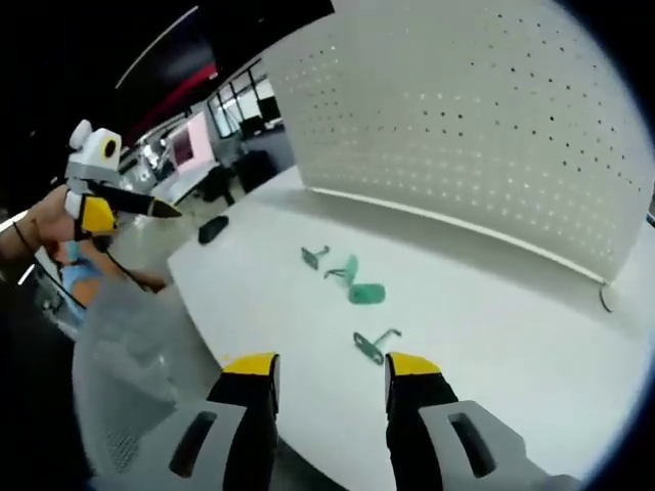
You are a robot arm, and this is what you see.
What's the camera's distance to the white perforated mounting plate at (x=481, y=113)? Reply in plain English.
In camera coordinates, the white perforated mounting plate at (x=481, y=113) has a depth of 178 mm.
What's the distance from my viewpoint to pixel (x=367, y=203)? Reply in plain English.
From where the picture was taken, pixel (x=367, y=203) is about 424 mm away.
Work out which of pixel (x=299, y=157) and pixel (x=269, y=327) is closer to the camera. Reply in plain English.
Of pixel (x=299, y=157) and pixel (x=269, y=327), the camera is closer to pixel (x=269, y=327).
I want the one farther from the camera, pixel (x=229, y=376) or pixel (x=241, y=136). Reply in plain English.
Between pixel (x=229, y=376) and pixel (x=241, y=136), the greater distance from the camera belongs to pixel (x=241, y=136).
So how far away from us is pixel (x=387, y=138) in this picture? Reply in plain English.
The depth at pixel (x=387, y=138) is 303 mm.
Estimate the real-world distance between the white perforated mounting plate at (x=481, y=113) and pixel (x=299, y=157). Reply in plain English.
The white perforated mounting plate at (x=481, y=113) and pixel (x=299, y=157) sit about 397 mm from each other.
